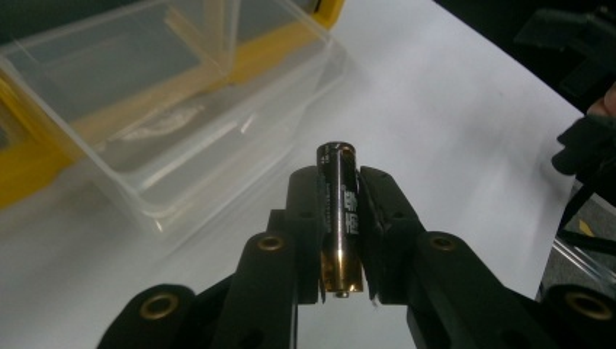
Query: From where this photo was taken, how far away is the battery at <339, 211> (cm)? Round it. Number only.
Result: 10
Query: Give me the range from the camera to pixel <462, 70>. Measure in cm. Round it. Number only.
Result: 35
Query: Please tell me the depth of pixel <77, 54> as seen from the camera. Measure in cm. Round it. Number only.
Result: 13
